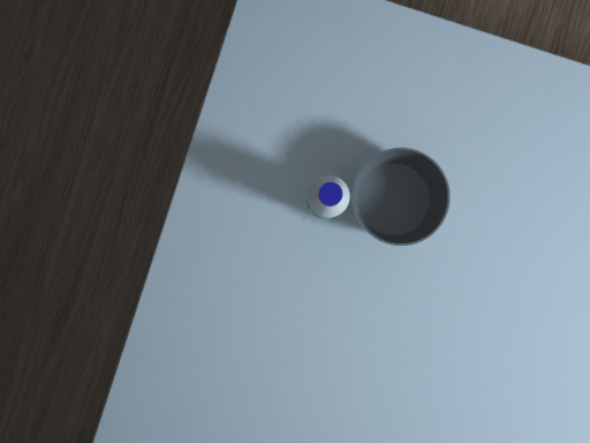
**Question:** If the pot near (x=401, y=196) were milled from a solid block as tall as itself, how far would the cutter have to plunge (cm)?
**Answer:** 6.4

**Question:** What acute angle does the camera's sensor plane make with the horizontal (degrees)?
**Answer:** 1

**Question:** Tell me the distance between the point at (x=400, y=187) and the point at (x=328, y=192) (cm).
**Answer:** 18.9

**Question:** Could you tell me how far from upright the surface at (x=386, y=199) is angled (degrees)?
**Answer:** 90

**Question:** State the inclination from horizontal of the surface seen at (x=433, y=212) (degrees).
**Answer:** 78

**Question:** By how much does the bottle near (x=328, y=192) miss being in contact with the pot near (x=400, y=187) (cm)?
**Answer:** 0.6

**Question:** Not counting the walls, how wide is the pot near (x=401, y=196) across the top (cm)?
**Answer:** 13.1

